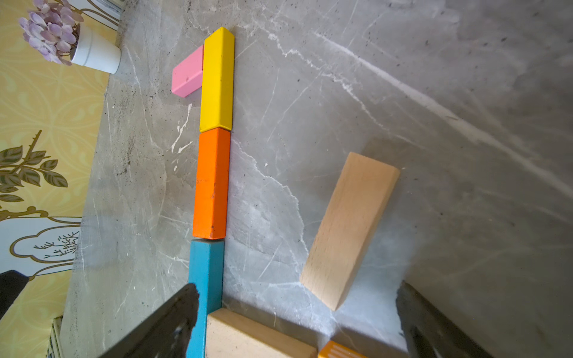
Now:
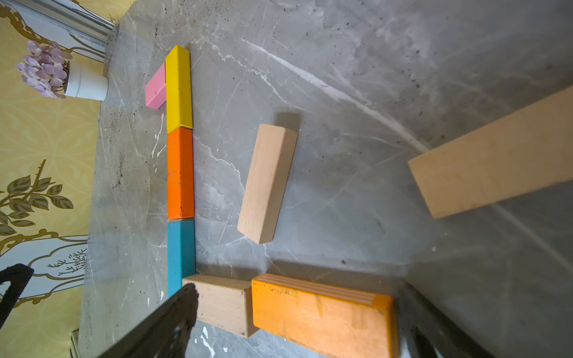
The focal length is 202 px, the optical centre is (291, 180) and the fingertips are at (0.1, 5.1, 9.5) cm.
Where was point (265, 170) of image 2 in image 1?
[354, 217]
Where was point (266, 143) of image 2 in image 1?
[359, 181]
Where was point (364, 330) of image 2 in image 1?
out of view
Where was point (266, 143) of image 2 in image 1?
[359, 180]
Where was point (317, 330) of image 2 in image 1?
out of view
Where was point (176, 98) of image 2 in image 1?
[217, 92]
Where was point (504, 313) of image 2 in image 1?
out of view
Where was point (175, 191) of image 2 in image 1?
[206, 206]
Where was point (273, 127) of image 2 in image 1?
[374, 162]
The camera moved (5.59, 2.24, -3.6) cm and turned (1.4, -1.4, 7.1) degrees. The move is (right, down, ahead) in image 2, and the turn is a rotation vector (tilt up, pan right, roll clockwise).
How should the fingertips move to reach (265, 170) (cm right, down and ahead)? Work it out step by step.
In image 1: (354, 217)
Lens distortion: small
Without the rotation = (354, 217) rotated by (-1.4, 1.4, -7.1) degrees = (364, 214)
Disparity in x = 364 − 265 = 99 px
Pixels from centre = 364 − 291 = 73 px
Depth = (focal length × move right − pixels from centre × move ahead) / disparity = (202 × 5.59 − 73 × (-3.6)) / 99 = (1129.18 − (-262.8)) / 99 = 1391.98 / 99 = 14.1 cm
Right of the camera = (x − centre x) × depth / focal length = (265 − 291) × 14.1 / 202 = -1.8 cm
Down from the camera = (y − centre y) × depth / focal length = (170 − 180) × 14.1 / 202 = -0.7 cm
Offset = (right, down, depth) − fingertips = (-1.8, -0.7, 14.1) − (0.1, 5.1, 9.5) = (-1.9, -5.8, 4.6) cm
Would the fingertips close on that exact spot? no
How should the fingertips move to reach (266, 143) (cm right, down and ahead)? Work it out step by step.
In image 1: (359, 181)
Lens distortion: small
Without the rotation = (359, 181) rotated by (-1.4, 1.4, -7.1) degrees = (364, 177)
Disparity in x = 364 − 266 = 98 px
Pixels from centre = 364 − 291 = 73 px
Depth = (focal length × move right − pixels from centre × move ahead) / disparity = (202 × 5.59 − 73 × (-3.6)) / 98 = (1129.18 − (-262.8)) / 98 = 1391.98 / 98 = 14.2 cm
Right of the camera ≈ -1.8 cm
Down from the camera ≈ -2.4 cm
Offset = (right, down, depth) − fingertips = (-1.8, -2.4, 14.2) − (0.1, 5.1, 9.5) = (-1.9, -7.5, 4.7) cm
Would the fingertips close on that exact spot? no
